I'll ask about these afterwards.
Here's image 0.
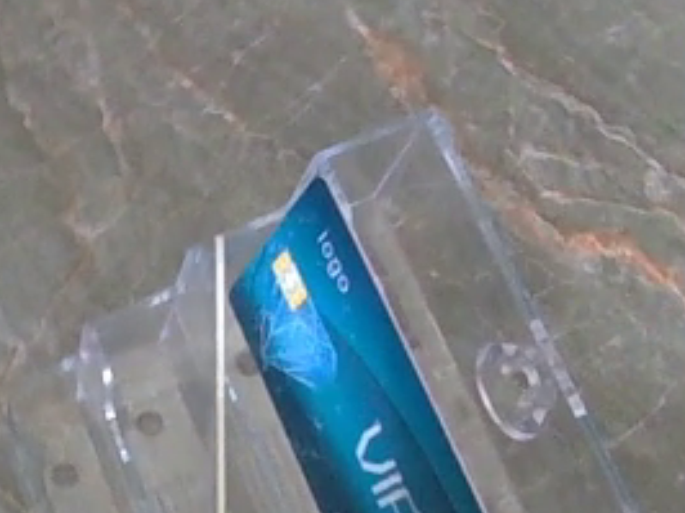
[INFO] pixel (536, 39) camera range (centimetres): 31.1
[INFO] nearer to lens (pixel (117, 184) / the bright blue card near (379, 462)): bright blue card near (379, 462)
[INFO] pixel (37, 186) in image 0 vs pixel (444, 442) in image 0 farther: pixel (37, 186) in image 0
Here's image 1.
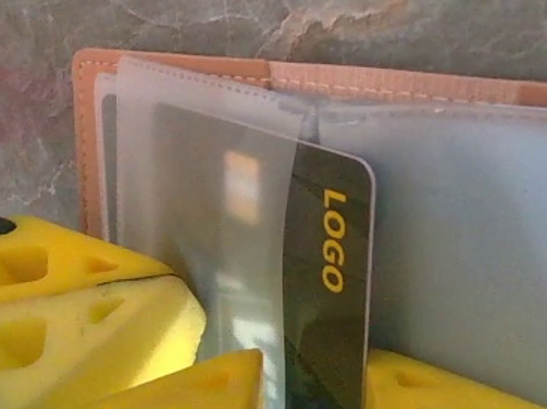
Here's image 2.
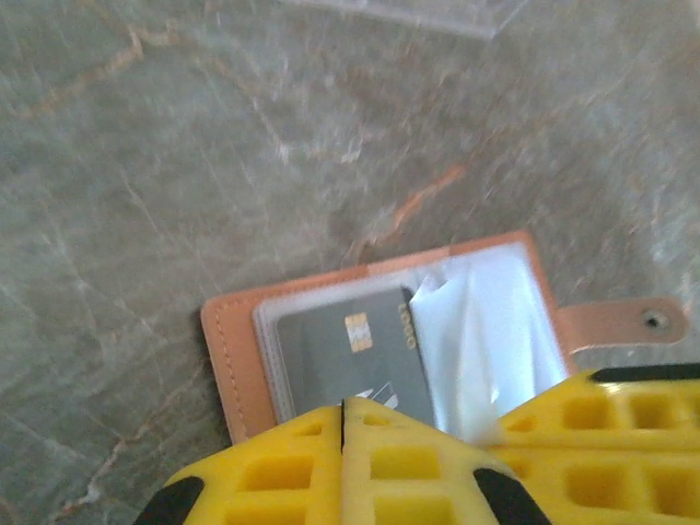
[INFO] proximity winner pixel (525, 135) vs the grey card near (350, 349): grey card near (350, 349)
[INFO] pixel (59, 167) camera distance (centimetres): 10.7
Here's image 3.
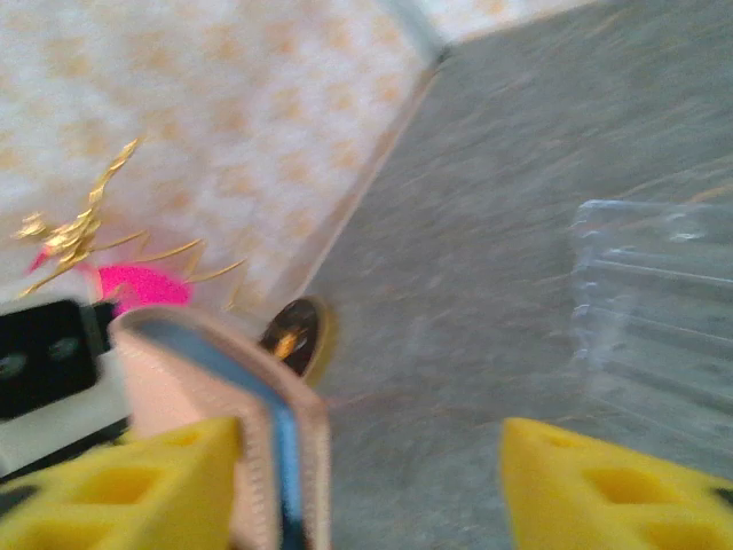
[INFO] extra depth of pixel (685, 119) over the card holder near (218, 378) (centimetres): 27.6
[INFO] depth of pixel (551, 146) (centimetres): 47.3
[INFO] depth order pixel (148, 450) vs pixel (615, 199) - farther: pixel (615, 199)
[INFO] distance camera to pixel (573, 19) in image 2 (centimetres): 30.9
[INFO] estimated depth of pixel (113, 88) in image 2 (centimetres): 11.9
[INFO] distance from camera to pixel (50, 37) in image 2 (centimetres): 11.3
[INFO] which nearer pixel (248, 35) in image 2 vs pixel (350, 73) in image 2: pixel (248, 35) in image 2
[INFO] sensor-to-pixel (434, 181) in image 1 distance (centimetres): 8.0
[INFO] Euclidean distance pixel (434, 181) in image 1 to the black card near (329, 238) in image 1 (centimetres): 1.7
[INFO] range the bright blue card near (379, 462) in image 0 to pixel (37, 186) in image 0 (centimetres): 14.1
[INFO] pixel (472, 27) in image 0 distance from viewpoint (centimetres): 31.0
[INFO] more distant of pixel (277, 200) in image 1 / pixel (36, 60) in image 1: pixel (36, 60) in image 1
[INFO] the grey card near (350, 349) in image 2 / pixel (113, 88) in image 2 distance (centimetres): 10.2
